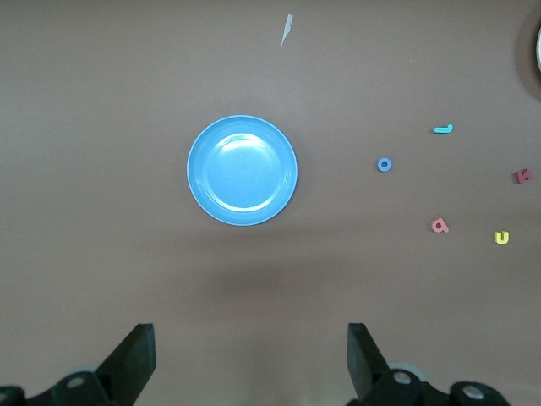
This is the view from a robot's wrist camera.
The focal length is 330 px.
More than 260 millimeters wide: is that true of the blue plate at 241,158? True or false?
False
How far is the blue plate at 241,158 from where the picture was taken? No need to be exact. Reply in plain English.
The camera sees the blue plate at 241,158 at a depth of 60 centimeters.
